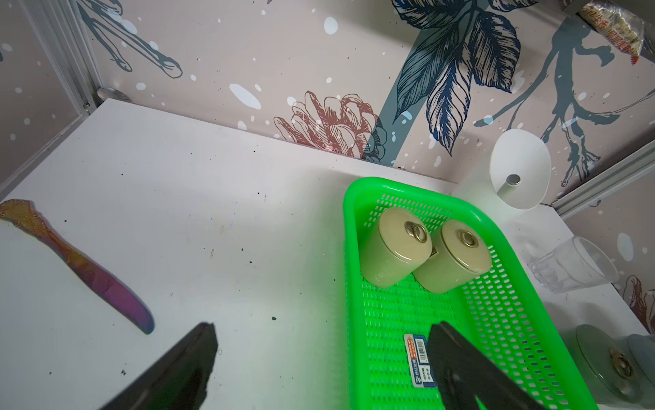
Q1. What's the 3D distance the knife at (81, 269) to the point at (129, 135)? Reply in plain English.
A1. Looks like 21.5 cm.

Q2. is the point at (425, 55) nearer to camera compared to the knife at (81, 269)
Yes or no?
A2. No

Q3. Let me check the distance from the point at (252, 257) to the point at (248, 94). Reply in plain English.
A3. Around 30.4 cm, point to point.

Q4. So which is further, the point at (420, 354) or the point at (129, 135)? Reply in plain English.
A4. The point at (129, 135) is more distant.

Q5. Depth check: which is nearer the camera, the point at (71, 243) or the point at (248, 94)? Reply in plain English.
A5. the point at (71, 243)

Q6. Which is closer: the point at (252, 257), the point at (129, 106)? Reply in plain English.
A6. The point at (252, 257), I think.

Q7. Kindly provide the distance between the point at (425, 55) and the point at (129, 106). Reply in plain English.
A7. approx 54.2 cm

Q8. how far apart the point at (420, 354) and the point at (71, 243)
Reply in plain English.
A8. 43.8 cm

